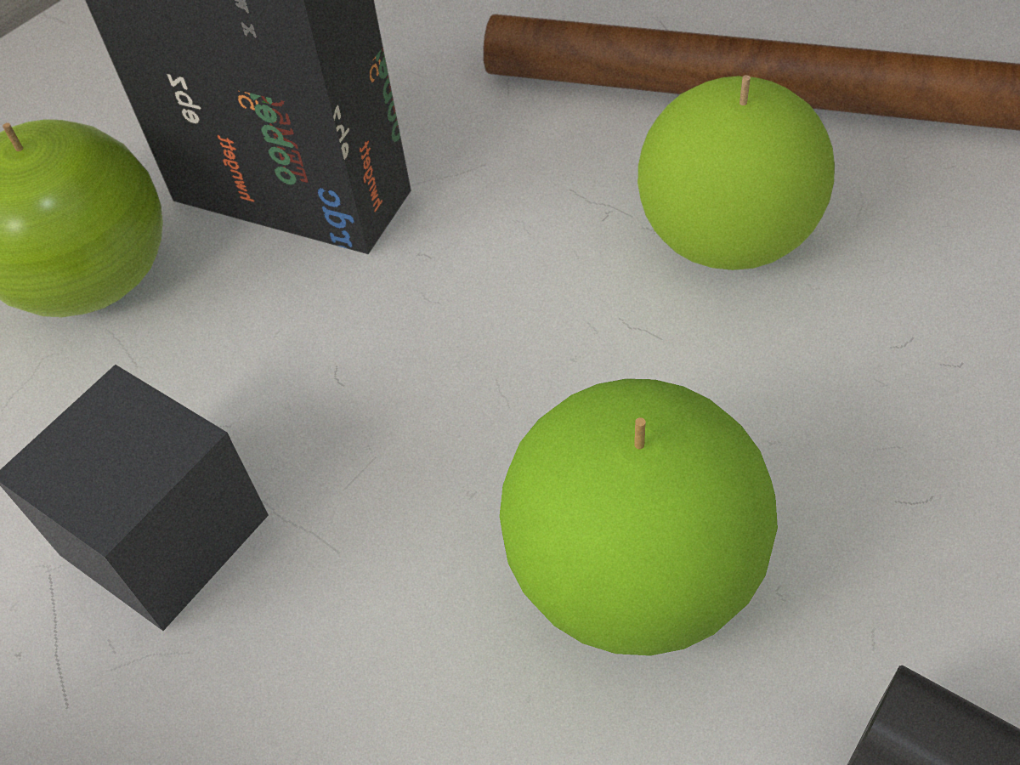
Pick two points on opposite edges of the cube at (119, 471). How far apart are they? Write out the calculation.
Physical span: about 6.6 cm
Opposite edges: (58, 416), (222, 565)
Apparent span = sqrt((222 - 58)^2 + (565 - 416)^2) = 222 px
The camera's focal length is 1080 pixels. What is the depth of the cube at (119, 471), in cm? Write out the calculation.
Depth = focal length * physical span / apparent span = 1080 * 6.6 / 222 = 32.1 cm
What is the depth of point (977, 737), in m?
0.253
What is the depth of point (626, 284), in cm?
39.6
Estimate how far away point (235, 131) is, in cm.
38.9
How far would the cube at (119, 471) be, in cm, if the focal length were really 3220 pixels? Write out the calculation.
Depth = focal length * physical span / apparent span = 3220 * 6.6 / 222 = 95.7 cm
